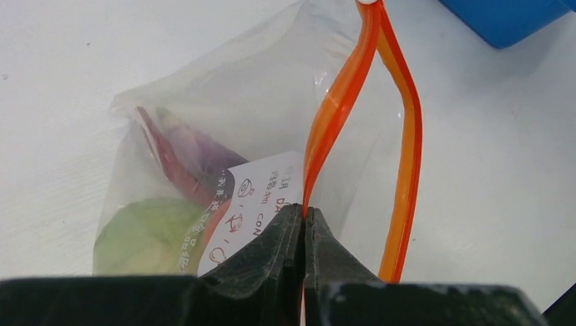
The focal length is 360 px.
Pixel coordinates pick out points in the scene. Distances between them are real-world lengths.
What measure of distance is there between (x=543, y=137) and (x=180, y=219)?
46.5 centimetres

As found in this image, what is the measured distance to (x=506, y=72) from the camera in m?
0.483

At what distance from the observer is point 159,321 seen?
32 mm

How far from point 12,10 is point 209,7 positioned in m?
0.185

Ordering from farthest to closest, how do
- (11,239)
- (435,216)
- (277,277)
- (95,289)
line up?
(435,216)
(11,239)
(277,277)
(95,289)

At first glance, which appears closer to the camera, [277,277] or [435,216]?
[277,277]

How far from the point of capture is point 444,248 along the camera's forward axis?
1.241ft

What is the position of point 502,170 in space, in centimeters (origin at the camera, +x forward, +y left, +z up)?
(42.8, -26.6, -0.9)

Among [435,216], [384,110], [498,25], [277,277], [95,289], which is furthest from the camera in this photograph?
[498,25]

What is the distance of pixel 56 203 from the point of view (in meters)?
0.322

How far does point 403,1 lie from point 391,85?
139 mm

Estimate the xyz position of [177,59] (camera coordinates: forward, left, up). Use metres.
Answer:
(0.389, 0.114, 0.107)

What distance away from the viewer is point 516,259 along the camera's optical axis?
39.1 cm

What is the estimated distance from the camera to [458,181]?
40.9 centimetres

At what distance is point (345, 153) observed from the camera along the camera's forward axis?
1.286 ft

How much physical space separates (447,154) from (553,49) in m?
0.288

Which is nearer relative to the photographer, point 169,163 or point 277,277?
point 277,277

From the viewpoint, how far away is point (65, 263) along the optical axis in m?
0.308

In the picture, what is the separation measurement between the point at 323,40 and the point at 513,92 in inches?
10.88

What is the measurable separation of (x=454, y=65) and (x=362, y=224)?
261 mm

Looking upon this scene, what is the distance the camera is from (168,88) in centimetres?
37.7

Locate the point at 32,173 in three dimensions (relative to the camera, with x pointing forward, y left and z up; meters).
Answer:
(0.327, 0.218, -0.009)

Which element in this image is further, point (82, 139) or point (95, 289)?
point (82, 139)
